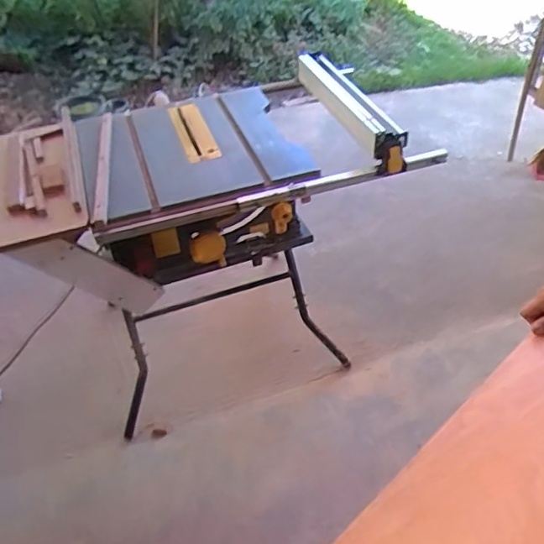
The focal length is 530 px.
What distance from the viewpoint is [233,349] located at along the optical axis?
2177 mm

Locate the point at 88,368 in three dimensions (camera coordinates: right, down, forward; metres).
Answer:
(-0.744, 0.393, 2.156)

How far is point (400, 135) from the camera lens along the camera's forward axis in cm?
142.7

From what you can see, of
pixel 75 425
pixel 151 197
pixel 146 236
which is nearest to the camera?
pixel 146 236

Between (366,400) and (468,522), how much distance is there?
132.1cm

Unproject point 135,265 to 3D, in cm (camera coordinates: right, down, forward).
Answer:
(-39.1, -1.8, 152.2)

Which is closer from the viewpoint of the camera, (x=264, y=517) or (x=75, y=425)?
(x=264, y=517)

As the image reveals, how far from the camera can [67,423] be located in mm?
2061

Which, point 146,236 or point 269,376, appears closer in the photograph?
point 146,236

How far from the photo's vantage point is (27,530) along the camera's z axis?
5.635 feet

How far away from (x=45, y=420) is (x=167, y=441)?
0.549m

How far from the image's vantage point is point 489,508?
615 millimetres

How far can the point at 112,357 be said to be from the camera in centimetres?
212.5

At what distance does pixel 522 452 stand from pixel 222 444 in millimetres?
1329

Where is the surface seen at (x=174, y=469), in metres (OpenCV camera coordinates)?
(-0.330, 0.668, 1.795)

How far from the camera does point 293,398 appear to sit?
1968 millimetres

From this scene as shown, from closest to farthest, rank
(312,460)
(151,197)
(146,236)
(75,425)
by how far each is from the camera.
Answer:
(146,236), (151,197), (312,460), (75,425)

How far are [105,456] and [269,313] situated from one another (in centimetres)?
78.9

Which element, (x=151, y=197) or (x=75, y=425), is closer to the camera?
(x=151, y=197)

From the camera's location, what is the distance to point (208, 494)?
5.400ft

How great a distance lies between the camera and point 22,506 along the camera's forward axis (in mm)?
1808

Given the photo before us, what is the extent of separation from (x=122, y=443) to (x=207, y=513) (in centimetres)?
49.2

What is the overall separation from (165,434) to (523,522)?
149.6 cm
